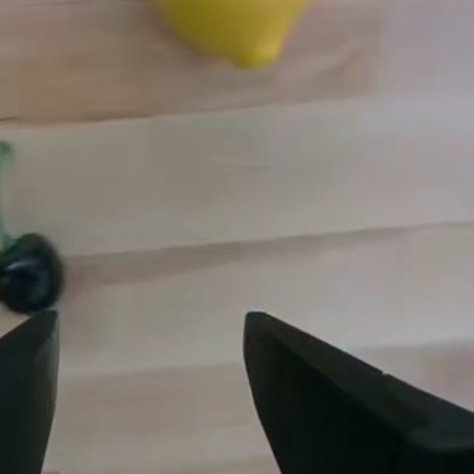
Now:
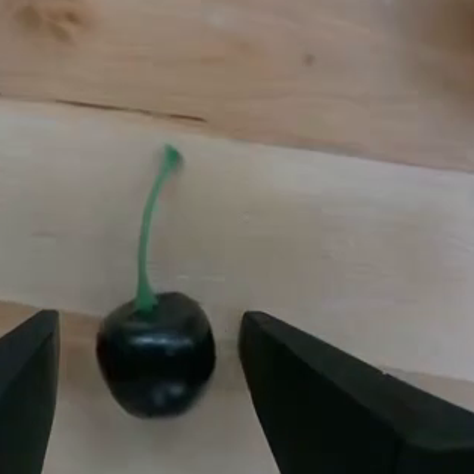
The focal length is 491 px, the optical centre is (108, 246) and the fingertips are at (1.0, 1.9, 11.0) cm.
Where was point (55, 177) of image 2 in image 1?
out of view
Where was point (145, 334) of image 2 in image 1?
[12, 262]
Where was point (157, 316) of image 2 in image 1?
[17, 250]
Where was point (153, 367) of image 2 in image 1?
[25, 284]
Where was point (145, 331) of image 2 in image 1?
[11, 261]
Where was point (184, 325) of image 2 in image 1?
[34, 250]
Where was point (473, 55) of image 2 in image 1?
[160, 42]
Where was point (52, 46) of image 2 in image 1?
out of view
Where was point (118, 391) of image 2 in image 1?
[6, 303]
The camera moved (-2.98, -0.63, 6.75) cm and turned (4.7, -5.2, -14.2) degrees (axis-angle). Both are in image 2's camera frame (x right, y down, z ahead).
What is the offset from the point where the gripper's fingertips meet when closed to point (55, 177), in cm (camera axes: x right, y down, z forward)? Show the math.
Same point in image 1: out of view, so can't triangulate
Depth by eye ≈ 12.9 cm
Right of the camera = (x - centre x) · depth / focal length = (55 - 108) · 12.9 / 491 = -1.4 cm
Down from the camera = (y - centre y) · depth / focal length = (177 - 246) · 12.9 / 491 = -1.8 cm
Offset = (right, down, depth) - fingertips = (-1.4, -1.8, 12.9) - (1.0, 1.9, 11.0) = (-2.4, -3.7, 1.9) cm
Between the fingers? no
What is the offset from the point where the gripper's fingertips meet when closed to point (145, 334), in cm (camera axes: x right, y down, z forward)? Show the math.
Same point in image 1: (12, 262)
Lens distortion: small
With the camera's turn undone = (12, 262) rotated by (-4.7, 5.2, 14.2) degrees = (51, 283)
Shift in x = 51 - 145 = -94 px
Pixels from centre = 51 - 108 = -57 px
Depth = (focal length · move right - pixels from centre · move ahead) / shift = (491 · (-2.98) - (-57) · 6.75) / (-94) = (-1463.18 - (-384.75)) / (-94) = -1078.43 / (-94) = 11.5 cm
Right of the camera = (x - centre x) · depth / focal length = (145 - 108) · 11.5 / 491 = 0.9 cm
Down from the camera = (y - centre y) · depth / focal length = (334 - 246) · 11.5 / 491 = 2.1 cm
Offset = (right, down, depth) - fingertips = (0.9, 2.1, 11.5) - (1.0, 1.9, 11.0) = (-0.1, 0.2, 0.5) cm
Between the fingers? yes
